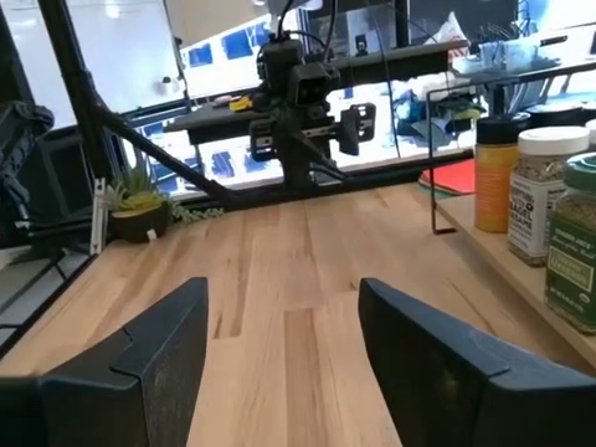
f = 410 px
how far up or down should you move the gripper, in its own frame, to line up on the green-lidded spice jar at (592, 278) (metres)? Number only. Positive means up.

-0.062

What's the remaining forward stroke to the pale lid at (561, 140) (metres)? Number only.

0.212

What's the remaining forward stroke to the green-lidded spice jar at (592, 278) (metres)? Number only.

0.125

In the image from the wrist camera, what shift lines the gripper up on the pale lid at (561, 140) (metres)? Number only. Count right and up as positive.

0.227, 0.009

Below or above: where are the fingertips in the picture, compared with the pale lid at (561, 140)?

below

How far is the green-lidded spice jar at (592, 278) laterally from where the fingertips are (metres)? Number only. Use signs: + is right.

0.203

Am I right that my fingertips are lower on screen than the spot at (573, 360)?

no

